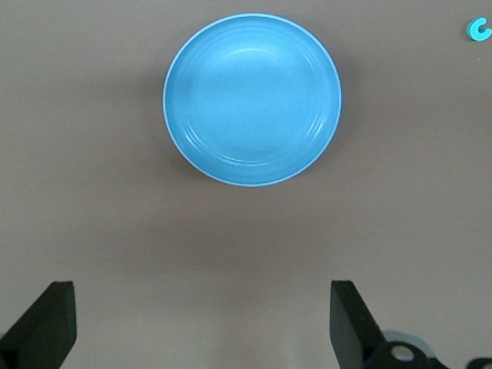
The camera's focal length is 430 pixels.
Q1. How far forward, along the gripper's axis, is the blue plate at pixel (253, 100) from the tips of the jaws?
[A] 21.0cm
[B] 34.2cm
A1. B

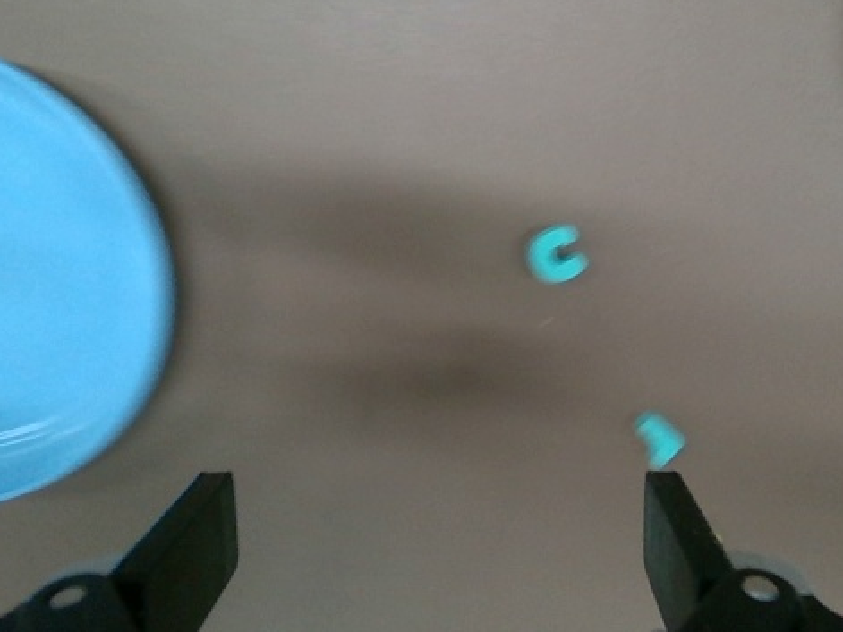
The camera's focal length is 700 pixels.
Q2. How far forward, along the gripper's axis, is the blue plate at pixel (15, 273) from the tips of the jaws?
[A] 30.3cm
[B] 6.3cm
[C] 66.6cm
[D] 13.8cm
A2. D

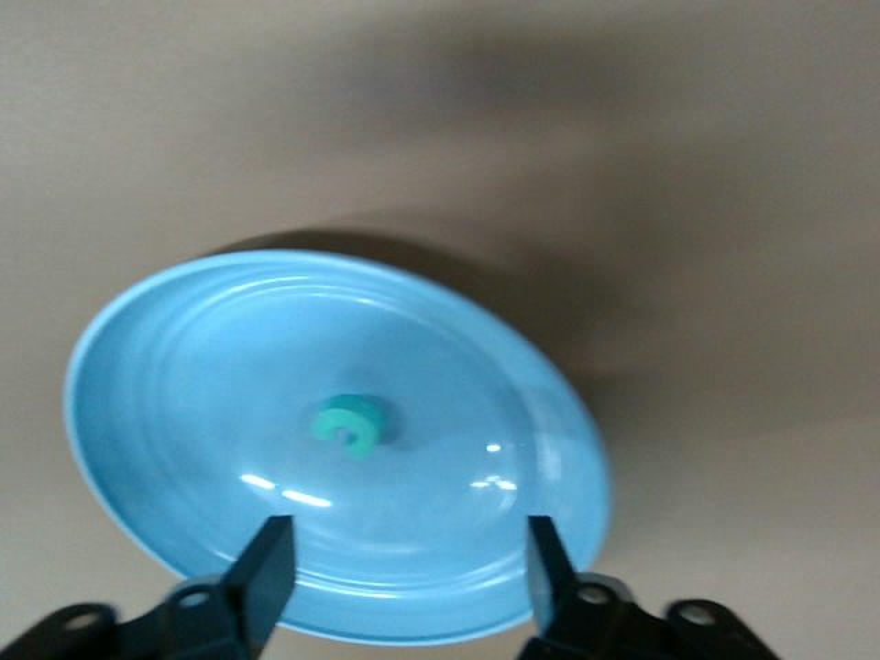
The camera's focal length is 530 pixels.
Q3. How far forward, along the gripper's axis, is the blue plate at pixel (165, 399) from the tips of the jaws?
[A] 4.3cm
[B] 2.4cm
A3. A

